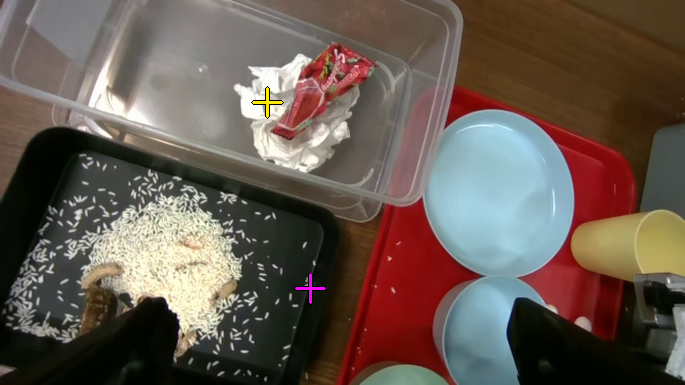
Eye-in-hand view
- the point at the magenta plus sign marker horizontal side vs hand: left
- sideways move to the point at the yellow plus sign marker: 0.069 m to the left
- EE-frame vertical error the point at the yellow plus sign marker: 0.008 m up
